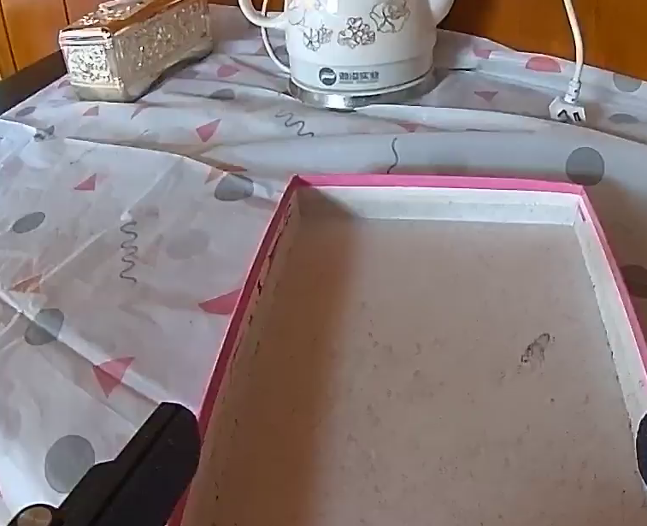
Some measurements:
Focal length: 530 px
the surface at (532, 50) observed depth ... 19.4 in
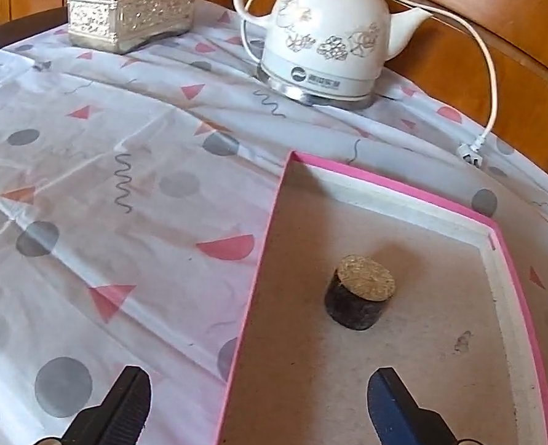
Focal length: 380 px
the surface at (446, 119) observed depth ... 18.1 in
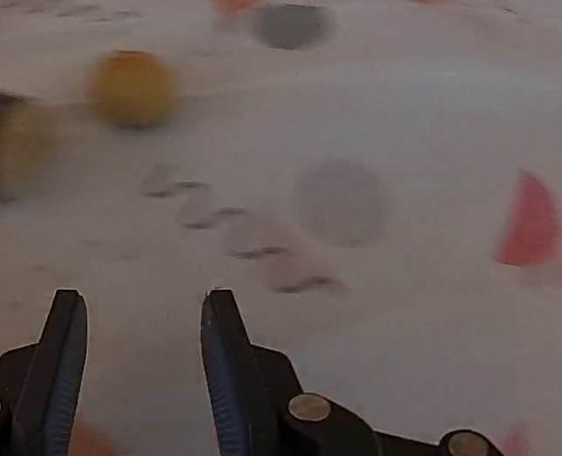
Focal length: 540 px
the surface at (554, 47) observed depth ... 7.9 in
